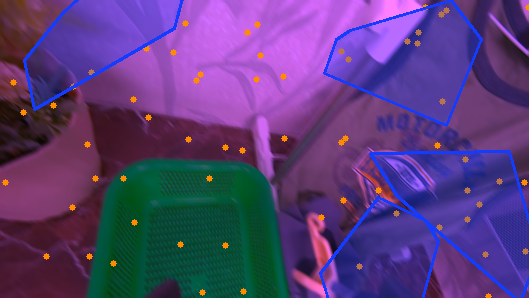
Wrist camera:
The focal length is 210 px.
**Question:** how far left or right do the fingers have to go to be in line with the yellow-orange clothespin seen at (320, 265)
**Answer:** Just about 3.3 cm to the right.

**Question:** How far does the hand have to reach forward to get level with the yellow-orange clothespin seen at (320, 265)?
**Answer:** Close to 5.3 cm.

